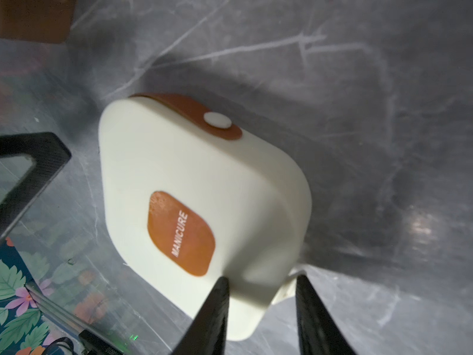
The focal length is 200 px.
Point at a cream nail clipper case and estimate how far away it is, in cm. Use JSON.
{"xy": [198, 190], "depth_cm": 8.0}
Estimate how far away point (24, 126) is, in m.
0.180
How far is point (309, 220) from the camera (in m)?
0.096
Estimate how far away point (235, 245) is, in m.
0.082
